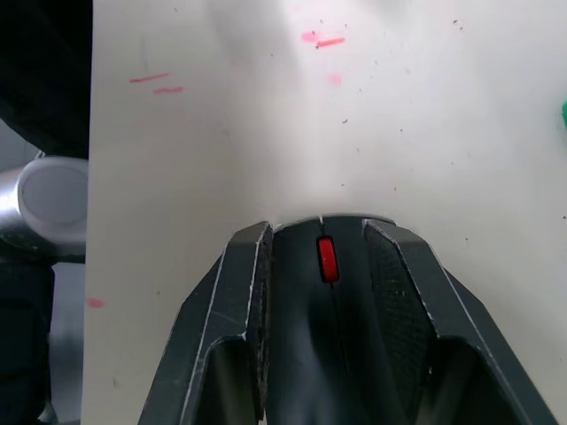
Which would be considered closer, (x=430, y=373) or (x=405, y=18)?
(x=430, y=373)

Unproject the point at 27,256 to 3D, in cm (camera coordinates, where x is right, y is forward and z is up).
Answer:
(-22.5, 30.2, -4.3)

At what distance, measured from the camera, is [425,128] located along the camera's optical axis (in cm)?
15.1

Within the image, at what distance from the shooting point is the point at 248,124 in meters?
0.16

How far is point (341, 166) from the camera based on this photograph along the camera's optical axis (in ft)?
0.50

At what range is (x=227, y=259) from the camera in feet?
0.24

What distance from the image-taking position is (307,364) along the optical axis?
0.335 ft

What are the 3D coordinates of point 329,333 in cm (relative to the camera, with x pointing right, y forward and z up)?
(1.4, 10.3, -3.8)

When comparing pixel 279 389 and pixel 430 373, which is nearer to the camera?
pixel 430 373

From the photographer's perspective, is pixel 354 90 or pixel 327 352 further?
pixel 354 90

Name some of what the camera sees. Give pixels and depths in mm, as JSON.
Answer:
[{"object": "mouse cover", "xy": [322, 301], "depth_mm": 107}]

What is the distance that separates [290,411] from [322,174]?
0.300 ft

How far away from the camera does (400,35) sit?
167 mm

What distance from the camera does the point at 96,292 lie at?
151 mm

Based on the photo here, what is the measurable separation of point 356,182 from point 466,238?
0.159 ft

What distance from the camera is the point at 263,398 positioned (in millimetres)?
70

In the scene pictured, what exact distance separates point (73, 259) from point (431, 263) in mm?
352

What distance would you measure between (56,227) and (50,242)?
13mm
